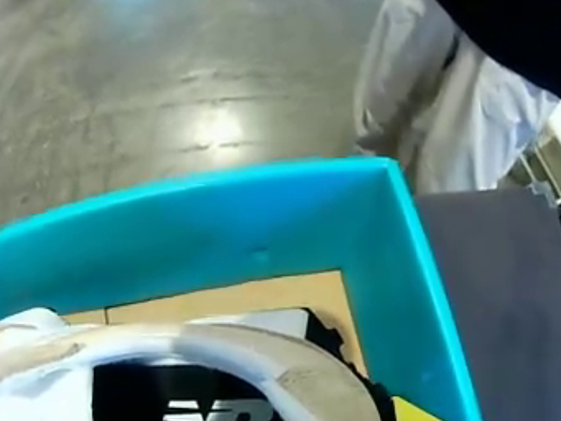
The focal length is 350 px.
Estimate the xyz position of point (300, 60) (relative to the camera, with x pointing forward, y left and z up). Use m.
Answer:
(1.563, -0.057, 0.725)

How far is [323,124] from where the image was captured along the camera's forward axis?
1.390m

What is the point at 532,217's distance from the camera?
0.349 m

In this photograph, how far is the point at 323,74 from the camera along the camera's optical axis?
1.527 metres

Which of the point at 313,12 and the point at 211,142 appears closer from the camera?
the point at 211,142

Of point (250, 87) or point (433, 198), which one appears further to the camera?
point (250, 87)

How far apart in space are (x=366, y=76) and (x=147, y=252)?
2.130ft

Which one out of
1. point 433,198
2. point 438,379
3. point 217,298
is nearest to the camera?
point 438,379

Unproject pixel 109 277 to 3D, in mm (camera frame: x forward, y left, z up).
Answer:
(223, 124, -40)

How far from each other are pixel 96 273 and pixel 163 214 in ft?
0.272

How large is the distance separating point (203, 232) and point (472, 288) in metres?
0.266

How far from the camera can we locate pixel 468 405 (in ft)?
0.413

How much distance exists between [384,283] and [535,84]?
0.435m

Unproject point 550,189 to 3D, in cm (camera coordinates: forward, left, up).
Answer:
(37.4, -36.5, 4.5)

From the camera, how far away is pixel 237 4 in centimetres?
177.3

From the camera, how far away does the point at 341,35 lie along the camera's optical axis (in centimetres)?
169.0

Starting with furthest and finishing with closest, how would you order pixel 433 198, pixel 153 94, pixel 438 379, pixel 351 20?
pixel 351 20 → pixel 153 94 → pixel 433 198 → pixel 438 379

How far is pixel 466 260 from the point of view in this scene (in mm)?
316

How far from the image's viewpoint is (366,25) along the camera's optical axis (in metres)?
1.766

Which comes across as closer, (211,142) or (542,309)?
(542,309)

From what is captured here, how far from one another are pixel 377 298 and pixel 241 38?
1.706 metres

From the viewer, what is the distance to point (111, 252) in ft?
0.645

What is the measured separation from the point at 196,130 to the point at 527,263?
4.108 ft
